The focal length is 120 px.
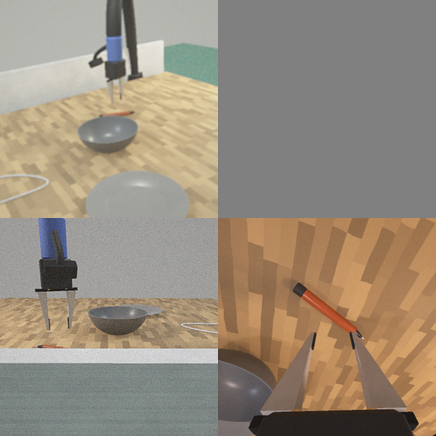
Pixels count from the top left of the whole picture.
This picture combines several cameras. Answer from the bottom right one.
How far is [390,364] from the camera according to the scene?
0.766ft

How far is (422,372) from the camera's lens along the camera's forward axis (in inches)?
9.52

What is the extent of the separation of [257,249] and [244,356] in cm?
14.9

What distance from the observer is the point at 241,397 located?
0.867 feet

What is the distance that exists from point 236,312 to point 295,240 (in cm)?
13.7

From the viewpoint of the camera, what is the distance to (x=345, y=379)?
26.0 cm

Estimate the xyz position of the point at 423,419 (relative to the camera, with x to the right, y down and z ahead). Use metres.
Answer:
(0.293, 0.280, 0.341)

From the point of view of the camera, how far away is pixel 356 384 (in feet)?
0.882

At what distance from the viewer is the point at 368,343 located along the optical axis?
0.689 ft

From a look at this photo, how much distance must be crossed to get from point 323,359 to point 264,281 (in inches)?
6.35

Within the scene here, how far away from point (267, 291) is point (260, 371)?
11.7cm

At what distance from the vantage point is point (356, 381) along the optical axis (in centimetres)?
26.4

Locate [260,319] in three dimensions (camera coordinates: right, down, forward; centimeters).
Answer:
(-10.3, -1.2, 19.5)

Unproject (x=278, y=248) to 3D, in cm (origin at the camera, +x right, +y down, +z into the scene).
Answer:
(-5.6, -9.3, 14.7)

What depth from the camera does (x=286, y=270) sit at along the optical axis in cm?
15.8

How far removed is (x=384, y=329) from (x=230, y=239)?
23.7 cm

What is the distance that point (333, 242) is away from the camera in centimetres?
14.0
